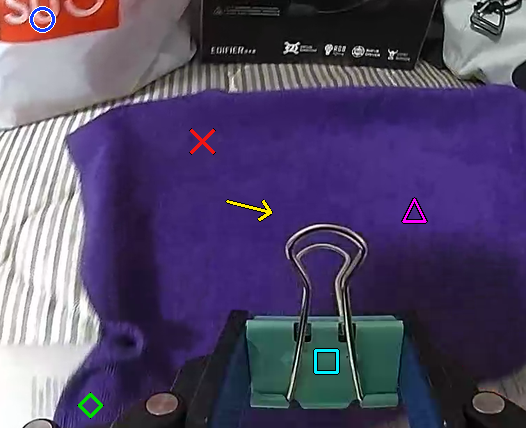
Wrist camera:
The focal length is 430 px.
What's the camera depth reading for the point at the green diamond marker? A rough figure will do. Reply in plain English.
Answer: Roughly 146 millimetres from the viewpoint.
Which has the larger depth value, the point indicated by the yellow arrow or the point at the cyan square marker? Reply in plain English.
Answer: Probably the point indicated by the yellow arrow.
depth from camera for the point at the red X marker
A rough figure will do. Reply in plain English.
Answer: Maybe 278 millimetres.
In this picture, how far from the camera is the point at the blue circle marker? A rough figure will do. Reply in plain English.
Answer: About 225 millimetres.
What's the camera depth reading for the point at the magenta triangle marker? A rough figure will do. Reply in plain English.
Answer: Approximately 266 millimetres.
